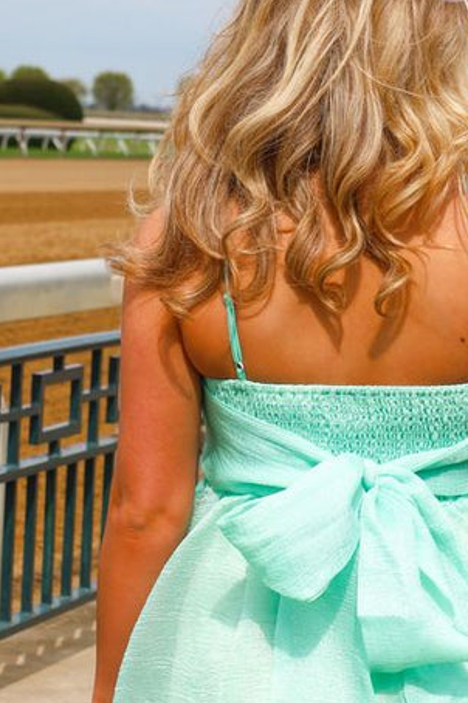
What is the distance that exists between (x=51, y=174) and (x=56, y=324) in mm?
22230

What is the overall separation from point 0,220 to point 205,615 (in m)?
18.9

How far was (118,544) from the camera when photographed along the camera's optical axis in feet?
7.43

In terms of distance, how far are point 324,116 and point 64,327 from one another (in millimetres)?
9352

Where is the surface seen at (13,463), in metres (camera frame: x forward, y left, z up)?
(4.32, 0.47, -0.24)

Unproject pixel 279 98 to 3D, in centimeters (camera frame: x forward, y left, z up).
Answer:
(208, -5, 26)

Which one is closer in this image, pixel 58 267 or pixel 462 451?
pixel 462 451

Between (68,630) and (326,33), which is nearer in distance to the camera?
(326,33)

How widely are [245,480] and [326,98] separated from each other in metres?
0.43

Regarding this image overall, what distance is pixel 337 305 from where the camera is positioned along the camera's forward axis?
2.11 meters

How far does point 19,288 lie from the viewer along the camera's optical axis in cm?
506

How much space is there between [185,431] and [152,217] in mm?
244

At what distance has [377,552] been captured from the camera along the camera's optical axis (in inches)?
83.9

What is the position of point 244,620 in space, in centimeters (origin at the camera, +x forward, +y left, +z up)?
(215, -1, -29)

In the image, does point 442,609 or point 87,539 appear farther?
point 87,539

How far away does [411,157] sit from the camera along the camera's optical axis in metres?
2.07

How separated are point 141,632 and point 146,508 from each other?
0.14m

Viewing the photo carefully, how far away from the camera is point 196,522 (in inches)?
88.5

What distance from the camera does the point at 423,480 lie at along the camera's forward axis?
7.20ft

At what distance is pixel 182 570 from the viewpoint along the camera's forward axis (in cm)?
221

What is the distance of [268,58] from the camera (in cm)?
213
